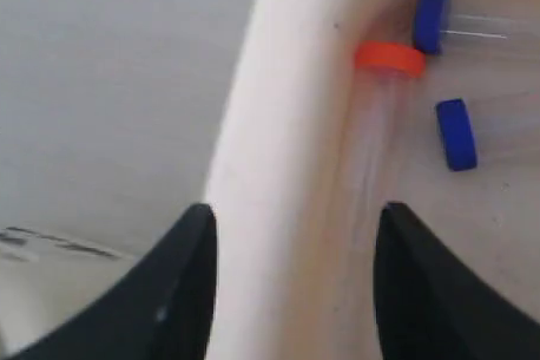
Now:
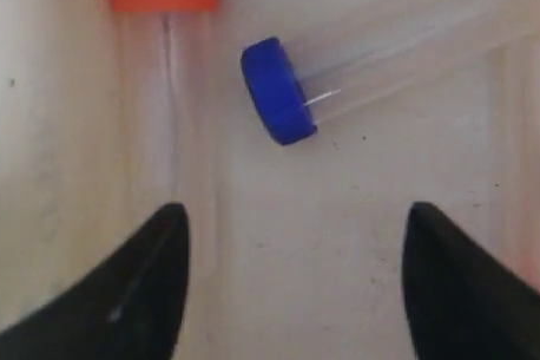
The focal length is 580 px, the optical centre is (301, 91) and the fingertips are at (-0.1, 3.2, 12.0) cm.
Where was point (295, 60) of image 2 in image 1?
[471, 116]
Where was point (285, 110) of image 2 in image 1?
[462, 145]
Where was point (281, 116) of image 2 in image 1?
[458, 148]
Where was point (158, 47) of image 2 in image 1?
[378, 91]
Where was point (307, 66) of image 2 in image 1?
[480, 121]
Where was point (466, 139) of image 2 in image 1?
out of view
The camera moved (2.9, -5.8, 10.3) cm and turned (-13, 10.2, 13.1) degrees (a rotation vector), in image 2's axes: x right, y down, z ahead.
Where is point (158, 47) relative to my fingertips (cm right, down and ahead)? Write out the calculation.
In image 1: (378, 91)
Lens distortion: small
With the camera's turn undone = (378, 91) rotated by (13, -10.2, -13.1) degrees = (258, -48)
Shift in x = 258 − 158 = 100 px
Pixels from centre = 258 − 301 = -43 px
Depth = (focal length × move right − pixels from centre × move ahead) ÷ shift = (580 × 2.9 − (-43) × 10.3) ÷ 100 = (1682 − (-442.9)) ÷ 100 = 2124.9 ÷ 100 = 21.2 cm
Right of the camera = (x − centre x) × depth ÷ focal length = (158 − 301) × 21.2 ÷ 580 = -5.2 cm
Down from the camera = (y − centre y) × depth ÷ focal length = (47 − 91) × 21.2 ÷ 580 = -1.6 cm
From the fingertips = (right, down, depth) − fingertips = (-5.2, -1.6, 21.2) − (-0.1, 3.2, 12.0) = (-5.1, -4.8, 9.2) cm
Between the fingers? no
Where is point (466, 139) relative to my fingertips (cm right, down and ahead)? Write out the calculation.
In image 1: out of view, so can't triangulate
Estimated depth ≈ 19.9 cm
Right of the camera = (x − centre x) × depth ÷ focal length = (466 − 301) × 19.9 ÷ 580 = 5.7 cm
Down from the camera = (y − centre y) × depth ÷ focal length = (139 − 91) × 19.9 ÷ 580 = 1.6 cm
From the fingertips = (right, down, depth) − fingertips = (5.7, 1.6, 19.9) − (-0.1, 3.2, 12.0) = (5.8, -1.6, 7.9) cm
Between the fingers? no
